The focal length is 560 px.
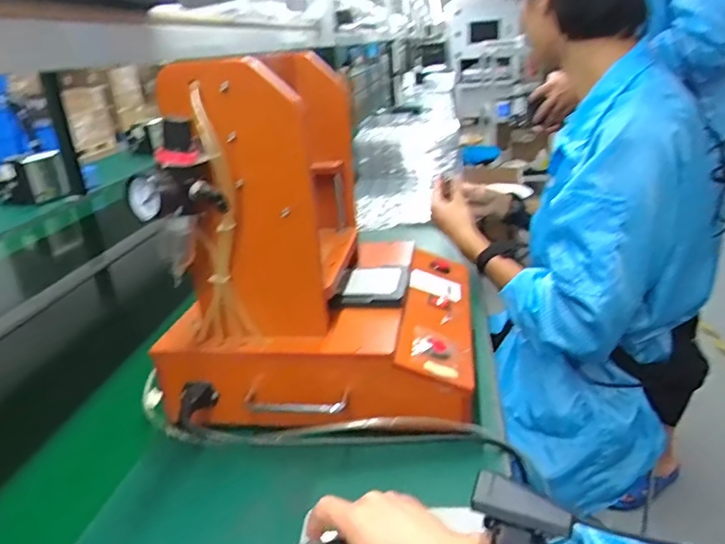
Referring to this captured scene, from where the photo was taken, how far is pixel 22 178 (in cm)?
171.1

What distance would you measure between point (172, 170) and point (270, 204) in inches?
3.81

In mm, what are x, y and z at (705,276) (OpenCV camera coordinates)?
(550, 7, 890)

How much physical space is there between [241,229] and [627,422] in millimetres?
698

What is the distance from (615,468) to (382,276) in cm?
51.5

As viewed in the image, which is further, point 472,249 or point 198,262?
point 472,249

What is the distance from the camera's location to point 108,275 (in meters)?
1.97

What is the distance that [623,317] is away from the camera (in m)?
0.77

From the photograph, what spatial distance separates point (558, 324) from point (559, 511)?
434 millimetres

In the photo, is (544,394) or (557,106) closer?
(544,394)

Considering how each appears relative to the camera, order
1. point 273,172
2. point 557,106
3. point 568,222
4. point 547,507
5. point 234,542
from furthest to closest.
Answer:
point 557,106 → point 568,222 → point 273,172 → point 234,542 → point 547,507

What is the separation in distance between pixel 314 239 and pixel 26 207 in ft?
4.93

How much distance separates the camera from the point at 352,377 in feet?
1.96

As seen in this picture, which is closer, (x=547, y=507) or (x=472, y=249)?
(x=547, y=507)

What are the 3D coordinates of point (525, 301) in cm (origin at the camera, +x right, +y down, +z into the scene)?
(23.8, 4.4, 81.1)

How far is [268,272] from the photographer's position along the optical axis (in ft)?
1.88

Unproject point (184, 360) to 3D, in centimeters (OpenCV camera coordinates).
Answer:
(-19.5, 9.7, 60.7)

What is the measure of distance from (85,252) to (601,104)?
1652mm

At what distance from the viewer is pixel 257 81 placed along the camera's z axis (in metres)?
0.51

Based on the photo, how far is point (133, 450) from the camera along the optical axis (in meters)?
0.61

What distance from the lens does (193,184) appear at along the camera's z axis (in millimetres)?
504

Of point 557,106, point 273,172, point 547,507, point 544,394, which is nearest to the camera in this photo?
point 547,507

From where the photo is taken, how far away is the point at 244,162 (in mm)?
532
